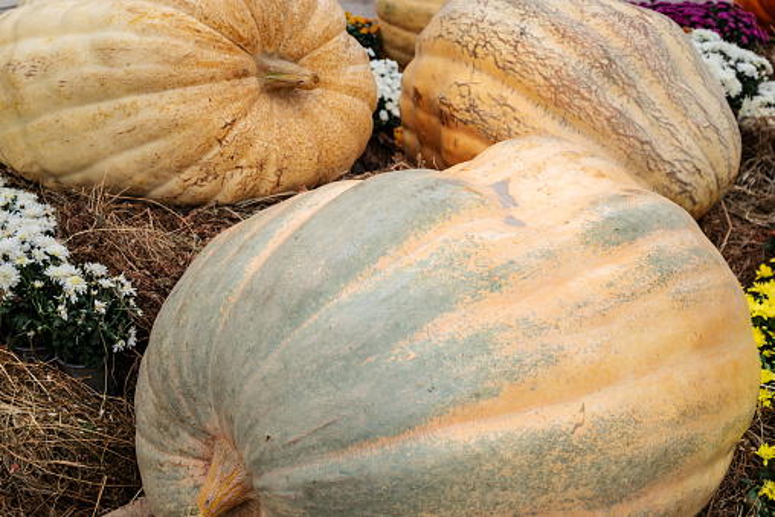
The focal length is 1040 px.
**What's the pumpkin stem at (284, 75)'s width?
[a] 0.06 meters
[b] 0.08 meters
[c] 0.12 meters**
[a] 0.06 meters

